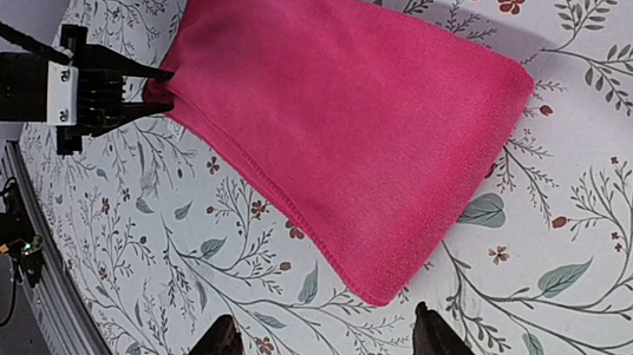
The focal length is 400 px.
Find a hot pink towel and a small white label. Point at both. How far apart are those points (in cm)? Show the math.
Hot pink towel: at (369, 119), depth ~ 23.5 cm
Small white label: at (62, 76), depth ~ 21.5 cm
Offset across the image ~ 19.2 cm
Depth offset = 23.5 - 21.5 = 2.0 cm
Distance = sqrt(offset across the image**2 + depth offset**2) = sqrt(19.2**2 + 2.0**2) = 19.3 cm
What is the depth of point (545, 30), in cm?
20.3
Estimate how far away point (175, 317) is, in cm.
31.4
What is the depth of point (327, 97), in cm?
25.1
